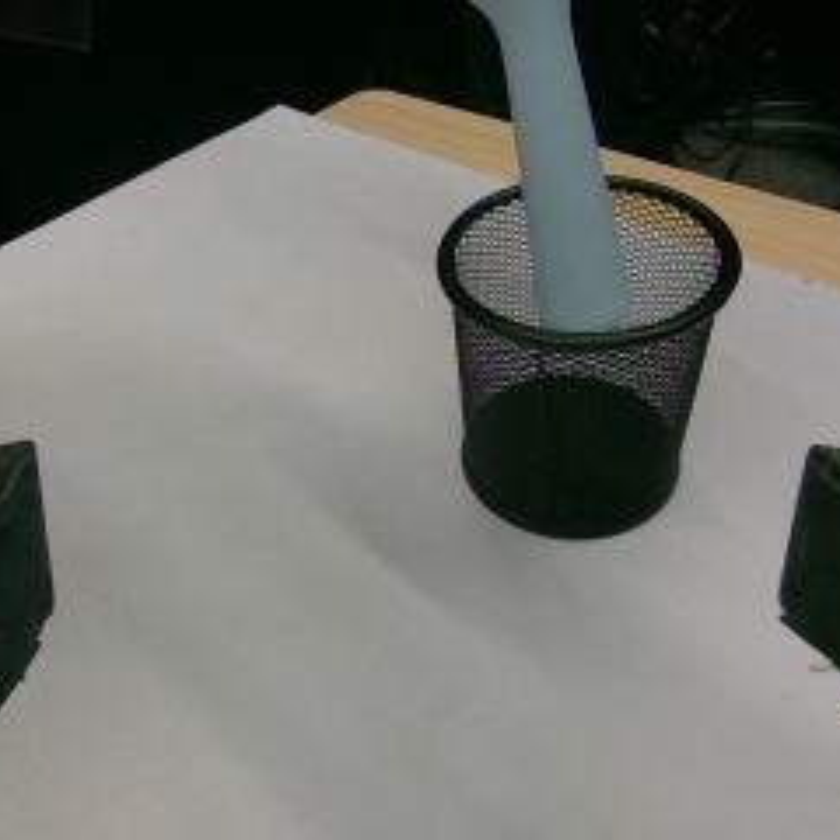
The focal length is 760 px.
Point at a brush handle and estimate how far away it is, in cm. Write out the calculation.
Location: (586, 299)
Endpoints: (524, 169), (596, 154)
Size in the image = sqrt((596 - 524)**2 + (169 - 154)**2) = 74 px
Actual size ~ 2.1 cm
Distance from the camera = focal length * actual size / size in the image = 760 * 2.1 / 74 = 21.6 cm
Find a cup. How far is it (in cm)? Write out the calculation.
Location: (575, 397)
Endpoints: (460, 369), (704, 351)
Size in the image = sqrt((704 - 460)**2 + (369 - 351)**2) = 245 px
Actual size ~ 7.4 cm
Distance from the camera = focal length * actual size / size in the image = 760 * 7.4 / 245 = 23.0 cm
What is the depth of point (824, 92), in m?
1.611
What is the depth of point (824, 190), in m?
1.501
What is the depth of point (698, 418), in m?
0.309
